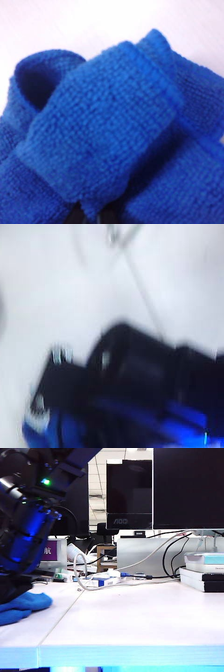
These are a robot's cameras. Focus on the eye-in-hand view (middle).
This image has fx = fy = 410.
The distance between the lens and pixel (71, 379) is 36 cm.
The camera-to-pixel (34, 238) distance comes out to 56 cm.
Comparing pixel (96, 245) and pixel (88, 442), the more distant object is pixel (96, 245).
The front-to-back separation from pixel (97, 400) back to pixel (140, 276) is 27 cm.
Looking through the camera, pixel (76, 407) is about 35 cm away.
